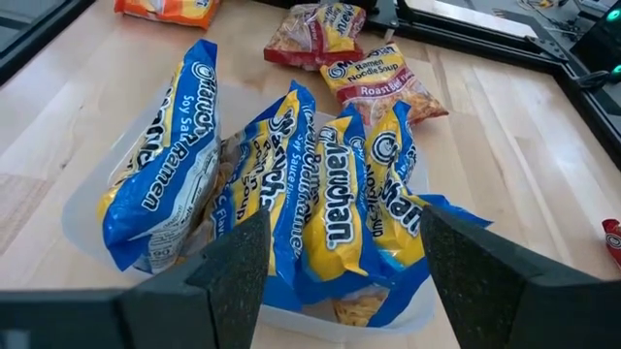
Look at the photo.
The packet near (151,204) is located 8.3 cm from the end effector's fingertips.
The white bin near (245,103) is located 26.2 cm from the end effector's fingertips.
